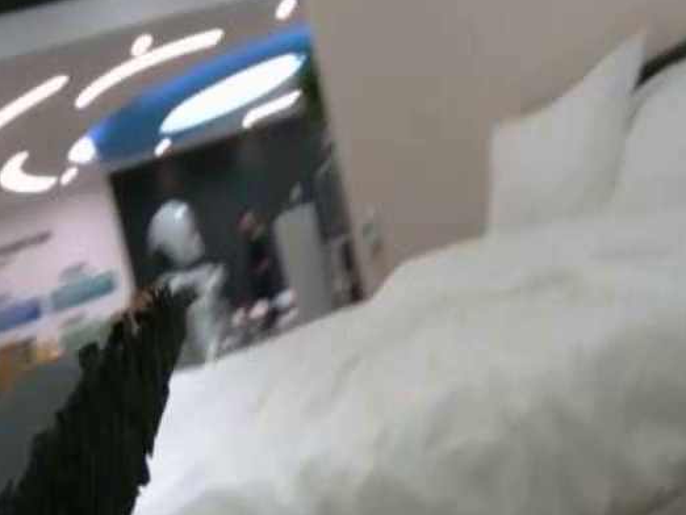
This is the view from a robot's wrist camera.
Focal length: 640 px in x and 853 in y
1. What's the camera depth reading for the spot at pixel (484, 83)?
7.9 ft
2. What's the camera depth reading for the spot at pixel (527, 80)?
7.1 ft
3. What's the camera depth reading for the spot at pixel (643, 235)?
3.1 ft
